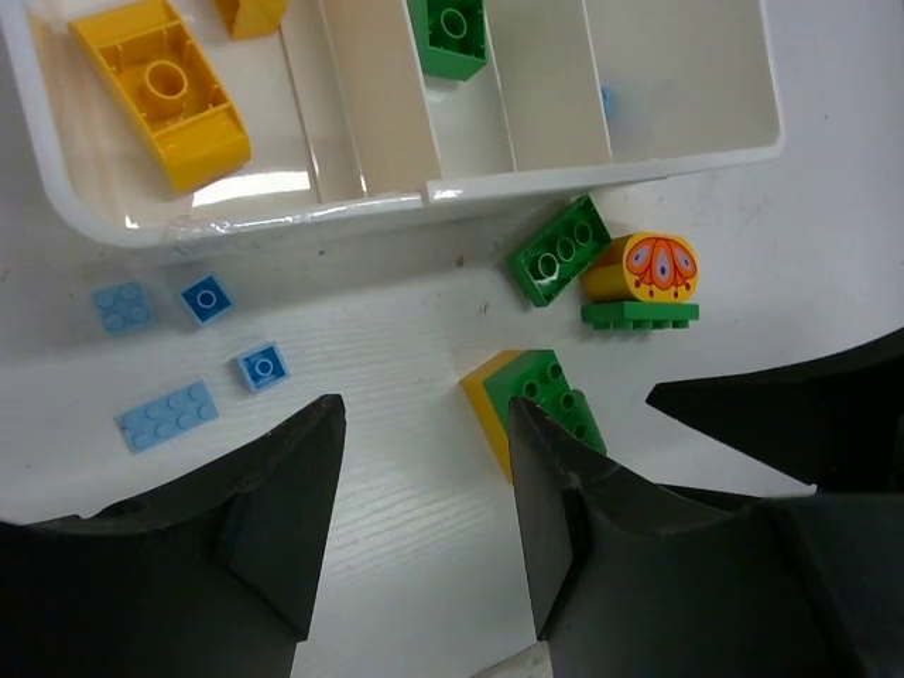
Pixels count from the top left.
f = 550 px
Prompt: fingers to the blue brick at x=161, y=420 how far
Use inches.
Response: 5

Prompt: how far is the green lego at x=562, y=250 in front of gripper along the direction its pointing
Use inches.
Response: 6

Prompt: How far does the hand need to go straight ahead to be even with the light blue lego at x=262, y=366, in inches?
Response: 2

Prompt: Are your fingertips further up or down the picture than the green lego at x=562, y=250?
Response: Down

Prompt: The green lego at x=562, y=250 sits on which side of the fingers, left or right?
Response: right

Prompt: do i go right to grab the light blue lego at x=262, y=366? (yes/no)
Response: No

